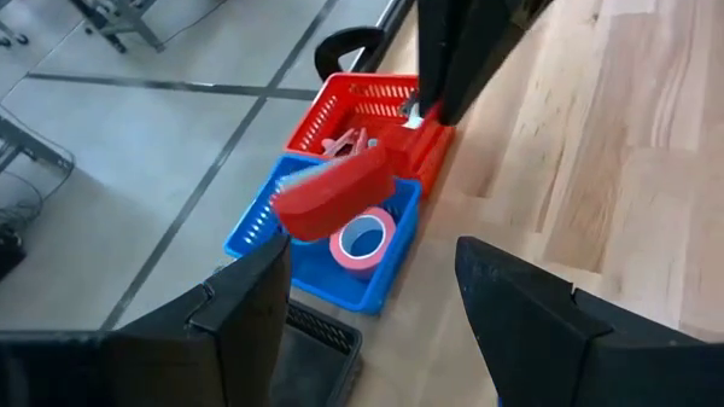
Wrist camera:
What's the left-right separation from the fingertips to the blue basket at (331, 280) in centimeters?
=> 2.0 cm left
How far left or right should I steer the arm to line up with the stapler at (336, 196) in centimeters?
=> 1.2 cm left
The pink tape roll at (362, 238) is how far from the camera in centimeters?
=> approx. 36.3 cm
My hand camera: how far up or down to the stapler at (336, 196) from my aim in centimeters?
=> 1.6 cm up
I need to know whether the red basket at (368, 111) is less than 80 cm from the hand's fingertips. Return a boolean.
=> true
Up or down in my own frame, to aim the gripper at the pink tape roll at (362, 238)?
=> down
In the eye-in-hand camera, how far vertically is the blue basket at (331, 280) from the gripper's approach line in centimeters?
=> 13.8 cm down
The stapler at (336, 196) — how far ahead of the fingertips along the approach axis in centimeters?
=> approx. 1.1 cm
